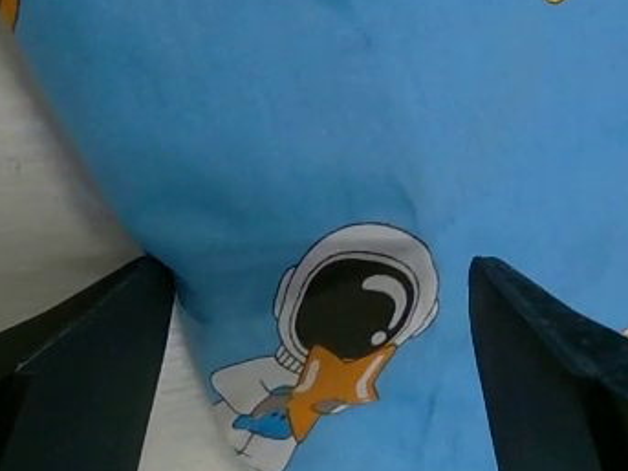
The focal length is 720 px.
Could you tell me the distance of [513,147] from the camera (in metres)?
0.174

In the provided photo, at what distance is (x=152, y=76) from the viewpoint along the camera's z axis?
0.122 m

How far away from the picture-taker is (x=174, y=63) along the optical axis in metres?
0.123

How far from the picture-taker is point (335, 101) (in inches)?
5.56

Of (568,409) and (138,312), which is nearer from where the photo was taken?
(568,409)

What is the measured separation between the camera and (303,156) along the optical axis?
14.0cm

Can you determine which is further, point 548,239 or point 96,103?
point 548,239

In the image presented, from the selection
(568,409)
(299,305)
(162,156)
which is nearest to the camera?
(568,409)

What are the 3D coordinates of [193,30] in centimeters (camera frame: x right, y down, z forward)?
(-2.1, -3.5, 12.2)

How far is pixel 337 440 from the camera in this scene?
17.8 centimetres

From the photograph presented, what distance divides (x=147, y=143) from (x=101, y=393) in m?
0.043

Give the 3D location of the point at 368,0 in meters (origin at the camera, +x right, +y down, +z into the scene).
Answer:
(0.011, -0.046, 0.139)

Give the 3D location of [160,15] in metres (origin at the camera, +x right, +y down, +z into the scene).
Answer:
(-0.026, -0.037, 0.119)

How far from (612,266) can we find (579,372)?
0.137 m

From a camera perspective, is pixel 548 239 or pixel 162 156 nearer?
pixel 162 156

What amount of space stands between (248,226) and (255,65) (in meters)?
0.031

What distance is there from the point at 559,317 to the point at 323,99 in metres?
0.062

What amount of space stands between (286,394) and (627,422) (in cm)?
10.3

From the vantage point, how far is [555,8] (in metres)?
0.165

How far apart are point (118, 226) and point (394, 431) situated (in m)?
0.091

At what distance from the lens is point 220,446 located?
6.82 inches

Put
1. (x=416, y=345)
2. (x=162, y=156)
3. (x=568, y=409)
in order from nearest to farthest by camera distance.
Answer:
(x=568, y=409) < (x=162, y=156) < (x=416, y=345)

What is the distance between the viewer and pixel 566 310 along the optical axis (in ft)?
0.358
